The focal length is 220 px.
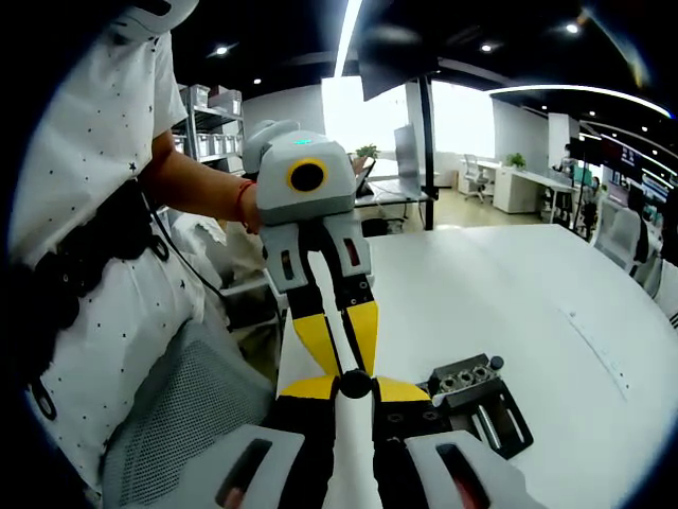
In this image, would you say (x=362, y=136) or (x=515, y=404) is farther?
(x=362, y=136)

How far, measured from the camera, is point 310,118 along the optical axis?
363.4 centimetres

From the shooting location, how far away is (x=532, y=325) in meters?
0.315

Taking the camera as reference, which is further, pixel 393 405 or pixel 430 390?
pixel 430 390

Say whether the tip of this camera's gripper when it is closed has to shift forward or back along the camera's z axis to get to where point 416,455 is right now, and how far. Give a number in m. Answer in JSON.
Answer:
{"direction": "back", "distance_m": 0.080}

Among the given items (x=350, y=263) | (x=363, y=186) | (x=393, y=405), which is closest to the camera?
(x=393, y=405)

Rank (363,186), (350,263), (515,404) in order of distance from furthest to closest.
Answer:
(363,186) > (515,404) > (350,263)

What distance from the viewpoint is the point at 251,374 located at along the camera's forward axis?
27.2 centimetres

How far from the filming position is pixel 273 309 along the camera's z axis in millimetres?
1008

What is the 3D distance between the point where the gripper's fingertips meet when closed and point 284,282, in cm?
7.6

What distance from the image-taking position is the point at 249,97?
3251 mm

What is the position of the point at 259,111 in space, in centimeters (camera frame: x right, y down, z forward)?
(-181.9, -319.2, 347.9)

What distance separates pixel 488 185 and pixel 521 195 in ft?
2.490

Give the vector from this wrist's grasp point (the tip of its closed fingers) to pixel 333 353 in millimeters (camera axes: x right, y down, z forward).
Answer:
(-14, -9, 8)

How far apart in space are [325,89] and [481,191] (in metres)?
3.563

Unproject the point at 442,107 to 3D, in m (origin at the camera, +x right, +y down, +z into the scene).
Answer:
(1.907, -3.296, 3.426)

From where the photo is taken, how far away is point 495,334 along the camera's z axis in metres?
0.320

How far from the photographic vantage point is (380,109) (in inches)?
139.01

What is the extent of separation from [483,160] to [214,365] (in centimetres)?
542.2

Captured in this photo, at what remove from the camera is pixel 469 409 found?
0.665 ft

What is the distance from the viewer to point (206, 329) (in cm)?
23.7

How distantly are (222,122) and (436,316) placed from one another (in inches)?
130.13

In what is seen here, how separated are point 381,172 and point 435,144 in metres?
2.607

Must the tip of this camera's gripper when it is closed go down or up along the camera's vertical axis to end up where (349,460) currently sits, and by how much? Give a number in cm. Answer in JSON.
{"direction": "down", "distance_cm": 15.8}

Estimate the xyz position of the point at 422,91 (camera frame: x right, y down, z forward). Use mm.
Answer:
(291, -703, 651)

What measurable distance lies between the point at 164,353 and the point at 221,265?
81.6cm

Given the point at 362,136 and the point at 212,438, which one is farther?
the point at 362,136
